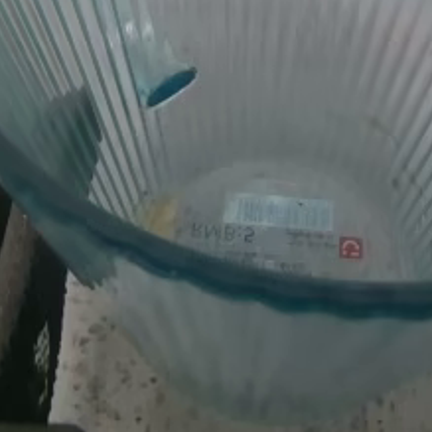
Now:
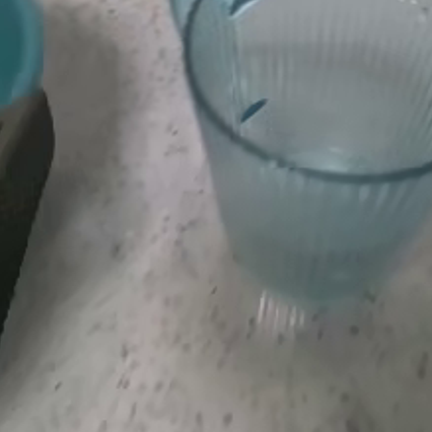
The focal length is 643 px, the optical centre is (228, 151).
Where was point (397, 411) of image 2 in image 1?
out of view
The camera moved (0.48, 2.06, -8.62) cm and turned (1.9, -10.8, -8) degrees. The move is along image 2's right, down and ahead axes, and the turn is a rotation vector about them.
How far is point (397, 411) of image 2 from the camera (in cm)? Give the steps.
Same point in image 1: out of view, so can't triangulate
Depth by eye ≈ 21.6 cm
